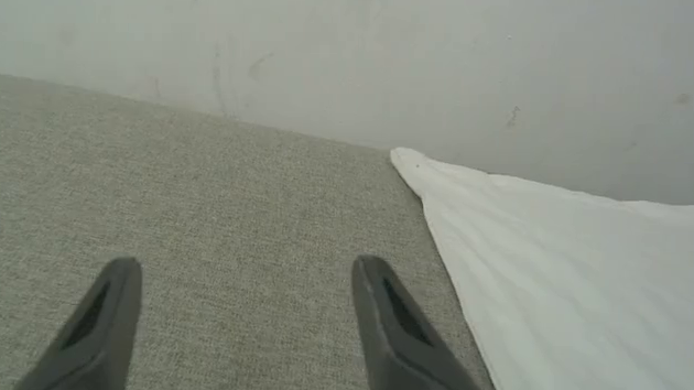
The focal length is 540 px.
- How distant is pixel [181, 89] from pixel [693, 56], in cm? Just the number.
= 43.4
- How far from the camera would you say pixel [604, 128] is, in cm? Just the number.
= 50.6
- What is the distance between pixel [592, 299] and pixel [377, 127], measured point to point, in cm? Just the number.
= 29.7
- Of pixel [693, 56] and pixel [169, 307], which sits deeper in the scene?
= pixel [693, 56]
